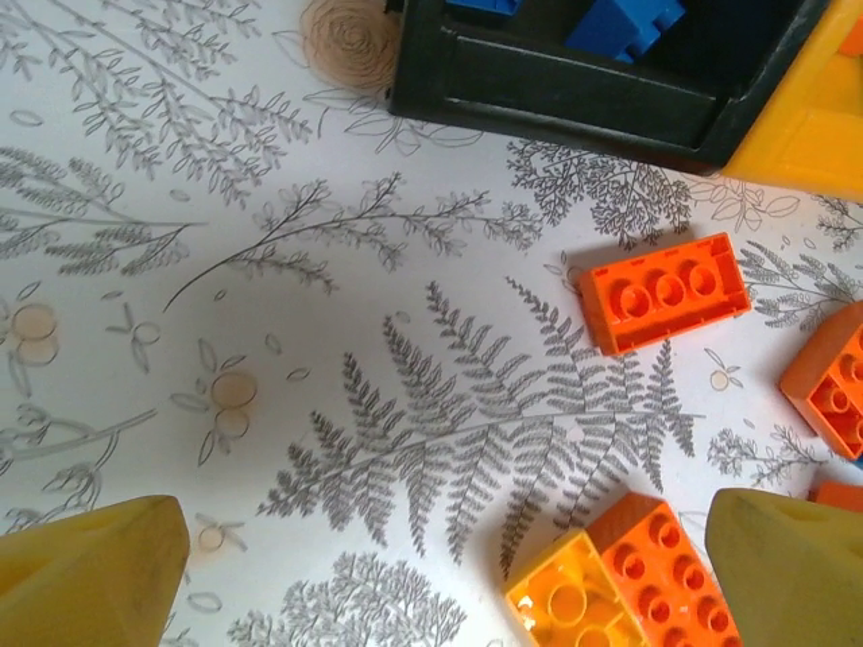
Where would you grab the black bin located at 567,88, its right or left side, to pull it out toward the nearest side edge of the image?
right
Were the photo printed and hung upside down on a wall, which of the yellow brick located at 580,600 or the red-orange brick located at 661,290 would be seen nearer the floor?
the red-orange brick
Is there more horizontal room between the red-orange brick located at 661,290 and the right edge of the photo than between it and the left edge?
no
Would rotating the camera to the left push the black bin located at 567,88 further from the centre of view?
yes
